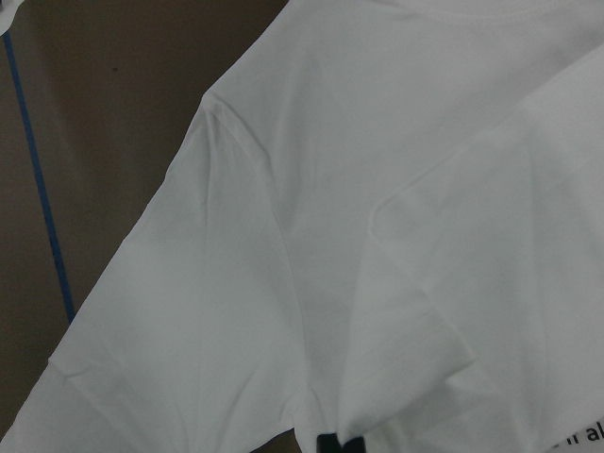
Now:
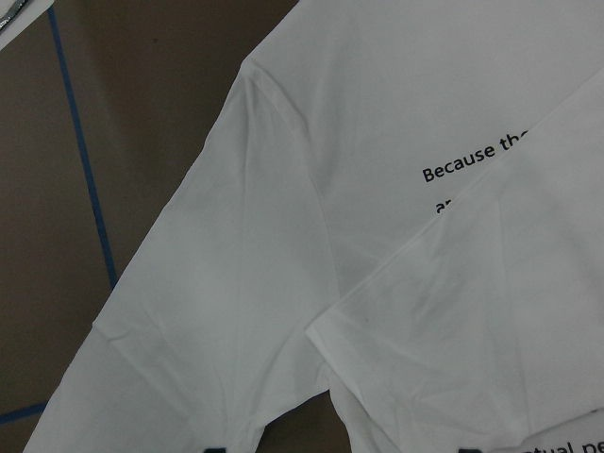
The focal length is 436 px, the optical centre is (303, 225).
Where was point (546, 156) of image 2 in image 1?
[500, 196]
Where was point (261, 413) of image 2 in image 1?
[225, 452]
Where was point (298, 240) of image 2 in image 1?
[261, 275]
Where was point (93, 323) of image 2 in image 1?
[49, 359]
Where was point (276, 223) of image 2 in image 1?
[238, 257]
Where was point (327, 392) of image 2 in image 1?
[292, 430]
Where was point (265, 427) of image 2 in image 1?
out of view
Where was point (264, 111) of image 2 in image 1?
[226, 144]
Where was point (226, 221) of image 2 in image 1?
[188, 254]
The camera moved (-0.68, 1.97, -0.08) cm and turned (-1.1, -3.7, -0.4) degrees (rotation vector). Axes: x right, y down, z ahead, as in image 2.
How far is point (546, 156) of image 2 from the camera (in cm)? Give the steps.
Same point in image 1: (500, 196)
Lens distortion: small
Without the rotation = (500, 196) rotated by (1.1, 3.7, 0.4) degrees = (536, 188)
Disparity in y = 188 - 156 = 32 px
Pixels from centre = 188 - 225 = -37 px
Depth = (focal length · move down - pixels from centre · move ahead) / disparity = (436 · 1.97 - (-37) · (-0.08)) / 32 = (858.92 - 2.96) / 32 = 855.96 / 32 = 26.7 cm
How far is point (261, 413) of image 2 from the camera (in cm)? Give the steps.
Same point in image 1: (225, 452)
Lens distortion: small
Without the rotation = (225, 452) rotated by (1.1, 3.7, 0.4) degrees = (253, 439)
Disparity in y = 439 - 413 = 26 px
Pixels from centre = 439 - 225 = 214 px
Depth = (focal length · move down - pixels from centre · move ahead) / disparity = (436 · 1.97 - 214 · (-0.08)) / 26 = (858.92 - (-17.12)) / 26 = 876.04 / 26 = 33.7 cm
